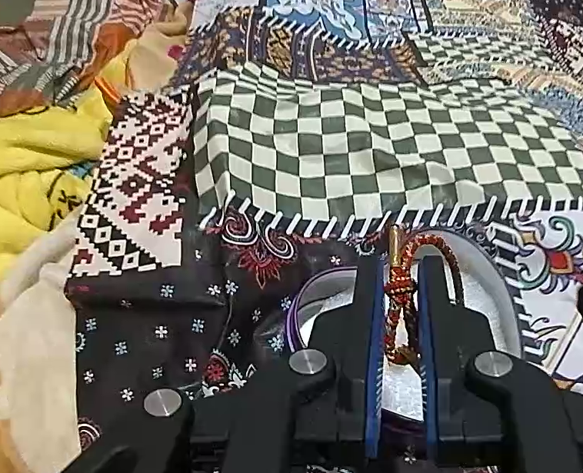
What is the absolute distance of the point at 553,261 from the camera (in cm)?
22.6

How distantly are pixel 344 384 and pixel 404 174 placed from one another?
0.198 meters

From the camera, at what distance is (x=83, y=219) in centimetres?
24.8

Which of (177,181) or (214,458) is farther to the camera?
(177,181)

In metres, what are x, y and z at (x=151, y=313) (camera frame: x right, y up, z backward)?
(-0.067, -0.038, -0.218)

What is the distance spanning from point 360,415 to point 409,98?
0.906 feet

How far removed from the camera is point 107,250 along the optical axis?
0.777ft

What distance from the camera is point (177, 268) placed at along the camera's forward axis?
0.733ft

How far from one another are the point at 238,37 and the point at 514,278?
0.331 m

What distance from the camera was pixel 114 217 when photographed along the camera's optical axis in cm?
24.9

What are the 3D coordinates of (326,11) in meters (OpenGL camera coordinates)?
(0.031, 0.245, -0.478)

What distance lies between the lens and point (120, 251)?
9.28 inches

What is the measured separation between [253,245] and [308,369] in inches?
5.57

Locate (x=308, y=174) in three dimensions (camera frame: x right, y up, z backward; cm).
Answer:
(1.0, 3.5, -26.9)

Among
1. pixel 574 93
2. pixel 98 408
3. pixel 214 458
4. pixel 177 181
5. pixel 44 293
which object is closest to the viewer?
pixel 214 458

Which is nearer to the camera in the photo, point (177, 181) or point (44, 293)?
point (44, 293)

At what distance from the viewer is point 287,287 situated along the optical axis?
0.223 metres

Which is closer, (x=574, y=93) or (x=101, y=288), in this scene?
(x=101, y=288)

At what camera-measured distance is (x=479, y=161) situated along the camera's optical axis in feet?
0.849

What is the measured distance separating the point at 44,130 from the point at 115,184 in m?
0.139

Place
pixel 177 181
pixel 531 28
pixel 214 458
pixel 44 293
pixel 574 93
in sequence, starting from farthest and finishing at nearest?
pixel 531 28
pixel 574 93
pixel 177 181
pixel 44 293
pixel 214 458

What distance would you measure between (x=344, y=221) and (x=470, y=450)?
0.635 ft

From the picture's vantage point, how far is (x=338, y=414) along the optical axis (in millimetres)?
77
